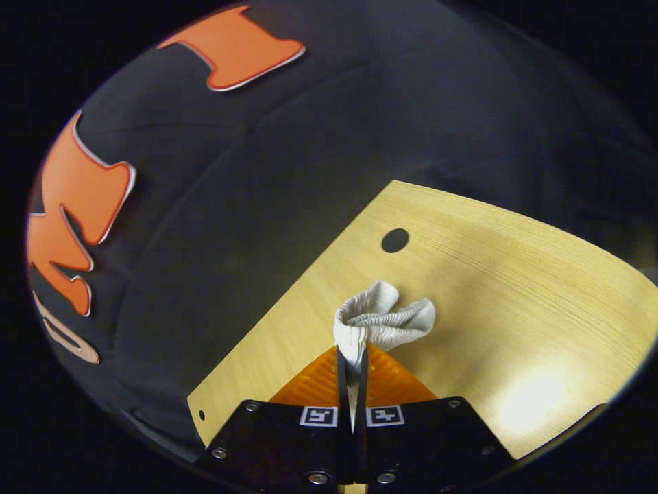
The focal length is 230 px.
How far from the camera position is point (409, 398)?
0.071 meters

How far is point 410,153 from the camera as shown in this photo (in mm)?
510

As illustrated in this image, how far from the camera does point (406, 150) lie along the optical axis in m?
0.506

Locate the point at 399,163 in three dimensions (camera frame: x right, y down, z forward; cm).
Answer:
(18.4, -25.6, 53.1)

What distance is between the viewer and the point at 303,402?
0.074 meters

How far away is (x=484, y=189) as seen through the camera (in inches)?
20.73

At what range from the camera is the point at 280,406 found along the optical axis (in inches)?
2.55

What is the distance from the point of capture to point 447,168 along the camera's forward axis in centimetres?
52.6

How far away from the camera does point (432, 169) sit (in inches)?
21.45

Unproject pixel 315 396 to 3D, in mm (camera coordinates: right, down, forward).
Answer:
(-8, 78, 80)

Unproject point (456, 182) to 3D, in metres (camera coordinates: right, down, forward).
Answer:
(0.375, -0.223, 0.547)

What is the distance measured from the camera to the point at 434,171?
54.8 cm

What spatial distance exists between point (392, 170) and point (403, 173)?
0.120ft
